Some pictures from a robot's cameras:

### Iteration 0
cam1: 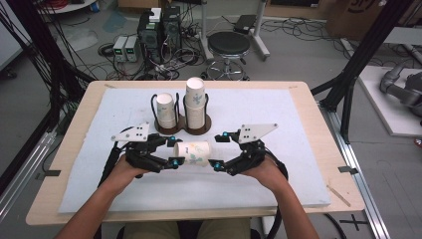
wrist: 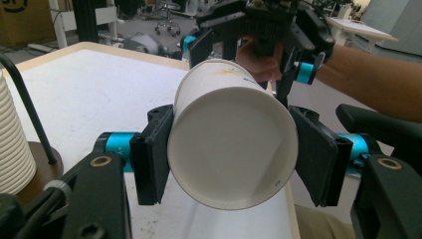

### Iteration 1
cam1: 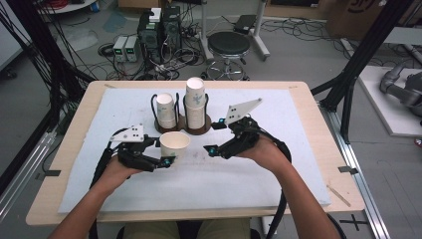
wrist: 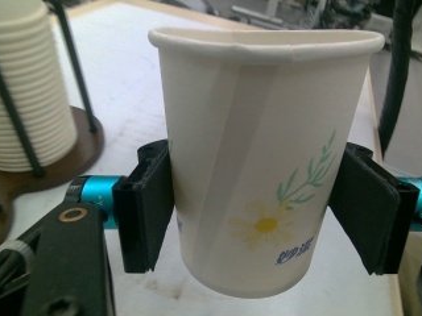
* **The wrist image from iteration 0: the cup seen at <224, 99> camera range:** 7.7 cm.
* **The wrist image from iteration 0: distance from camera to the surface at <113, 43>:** 236.5 cm.
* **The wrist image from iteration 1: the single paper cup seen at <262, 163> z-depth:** 7.3 cm.
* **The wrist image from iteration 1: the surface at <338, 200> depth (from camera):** 9.4 cm.
